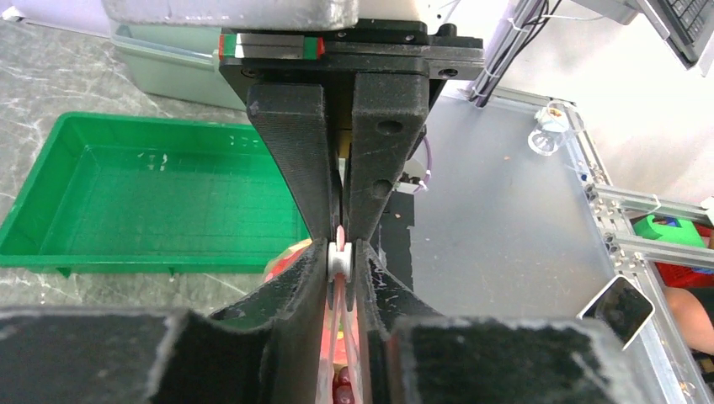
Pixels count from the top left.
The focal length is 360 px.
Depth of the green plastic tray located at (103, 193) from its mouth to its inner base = 6.2 cm
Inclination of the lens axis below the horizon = 54 deg
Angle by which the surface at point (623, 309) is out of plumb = 90 deg
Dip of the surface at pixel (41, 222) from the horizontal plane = 84 deg
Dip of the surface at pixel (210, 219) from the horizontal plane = 0 deg
